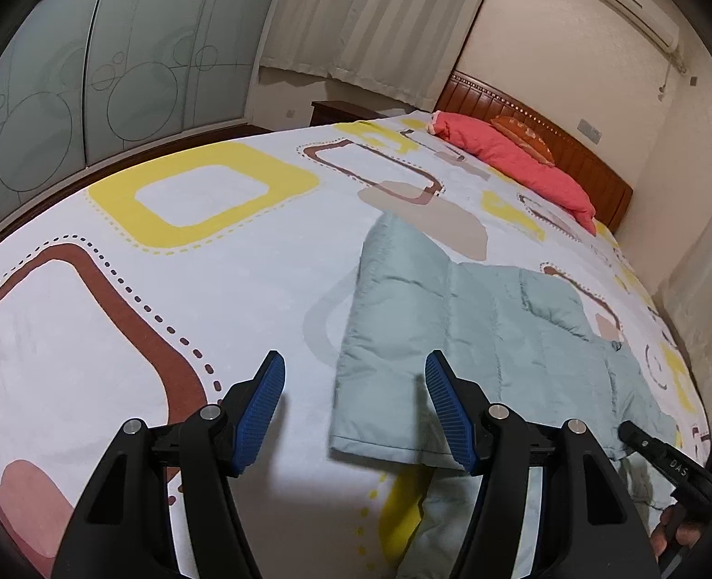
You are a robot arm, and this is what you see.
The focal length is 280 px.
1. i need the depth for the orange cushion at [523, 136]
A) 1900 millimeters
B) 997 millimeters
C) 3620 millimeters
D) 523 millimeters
B) 997 millimeters
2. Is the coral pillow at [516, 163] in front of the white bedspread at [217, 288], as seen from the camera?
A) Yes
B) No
B) No
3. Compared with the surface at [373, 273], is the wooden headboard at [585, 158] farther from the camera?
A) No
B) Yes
B) Yes
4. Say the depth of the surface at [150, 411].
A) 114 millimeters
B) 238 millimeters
A) 114 millimeters
